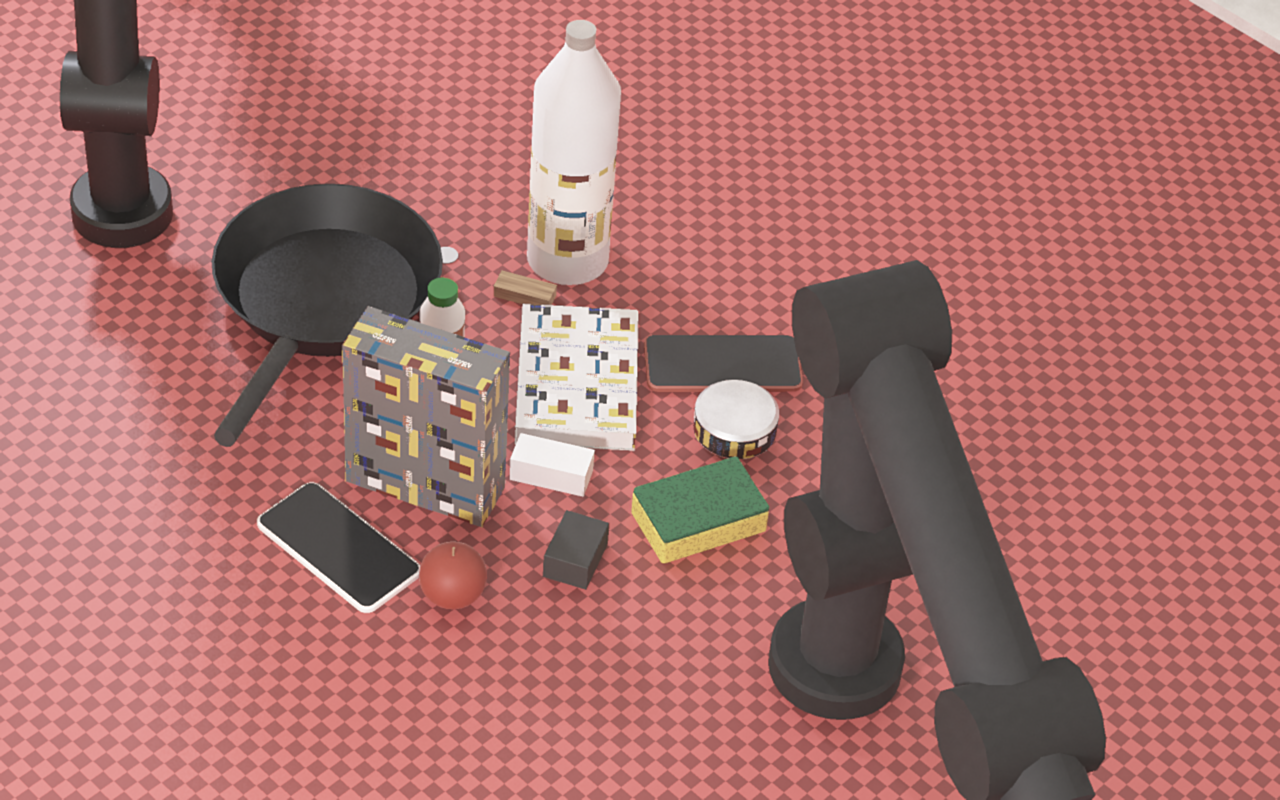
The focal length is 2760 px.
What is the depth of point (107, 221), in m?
2.912
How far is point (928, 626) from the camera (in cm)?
264.6
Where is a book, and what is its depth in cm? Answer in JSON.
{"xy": [578, 376], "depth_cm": 281.1}
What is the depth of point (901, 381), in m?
2.272
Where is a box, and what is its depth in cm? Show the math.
Position in the image: (575, 549)
Endpoints: (561, 582), (590, 517)
Size in the image = sqrt((590 - 561)^2 + (582 - 517)^2) = 71 px
Actual size ≈ 7.0 cm
Depth = focal length * actual size / size in the image = 2760 * 7.0 / 71 = 272.1 cm
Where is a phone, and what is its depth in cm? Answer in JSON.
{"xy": [721, 362], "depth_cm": 286.2}
